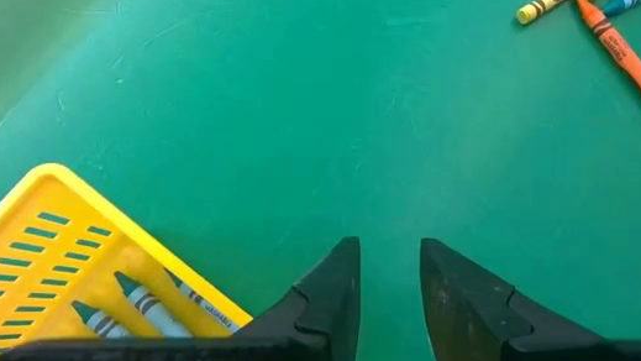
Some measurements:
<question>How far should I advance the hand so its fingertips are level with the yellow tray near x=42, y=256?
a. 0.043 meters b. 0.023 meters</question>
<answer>a. 0.043 meters</answer>
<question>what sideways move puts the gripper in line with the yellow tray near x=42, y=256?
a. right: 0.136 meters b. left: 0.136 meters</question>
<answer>b. left: 0.136 meters</answer>
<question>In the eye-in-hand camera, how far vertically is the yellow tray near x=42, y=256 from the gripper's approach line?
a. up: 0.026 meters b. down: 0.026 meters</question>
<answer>b. down: 0.026 meters</answer>
